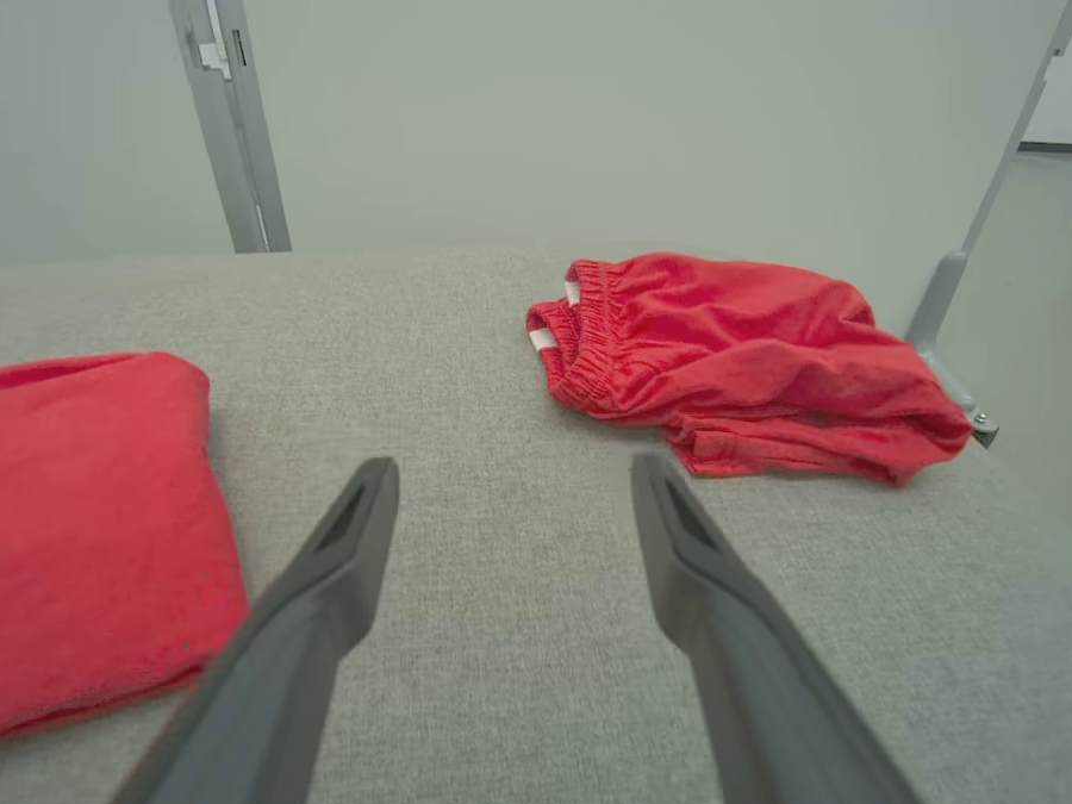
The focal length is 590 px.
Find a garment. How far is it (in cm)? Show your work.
Location: (735, 353)
Endpoints: (538, 348), (941, 390)
Size in pixels = sqrt((941 - 538)^2 + (390 - 348)^2) = 405 px
Physical size ≈ 18.5 cm
Depth = focal length * physical size / size in pixels = 590 * 18.5 / 405 = 27.0 cm
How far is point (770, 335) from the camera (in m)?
0.302
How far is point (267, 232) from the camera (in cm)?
71.5
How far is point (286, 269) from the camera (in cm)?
40.1
